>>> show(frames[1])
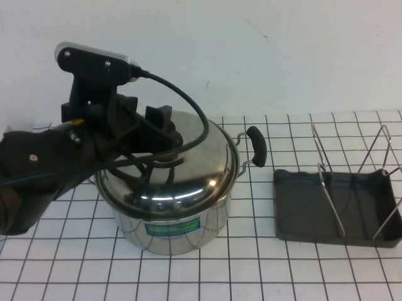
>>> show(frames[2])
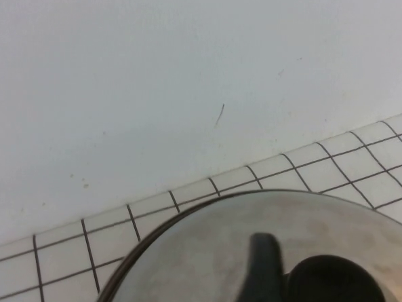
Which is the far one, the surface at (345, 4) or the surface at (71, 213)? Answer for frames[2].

The surface at (71, 213).

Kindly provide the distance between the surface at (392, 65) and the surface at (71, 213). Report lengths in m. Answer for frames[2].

0.38 meters.

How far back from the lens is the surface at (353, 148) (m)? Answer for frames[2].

0.51 meters.

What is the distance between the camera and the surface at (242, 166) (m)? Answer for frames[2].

0.48 meters.

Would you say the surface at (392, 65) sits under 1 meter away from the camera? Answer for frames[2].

Yes.

